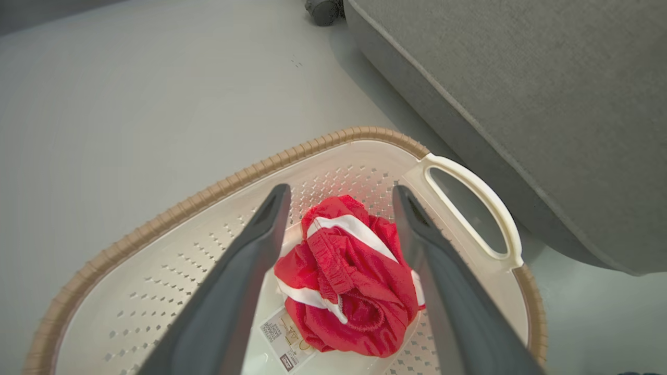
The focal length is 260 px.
[INFO] the basket observed depth: 0.16 m.
[INFO] the garment physical width: 0.13 m.
[INFO] depth at the garment: 0.21 m.
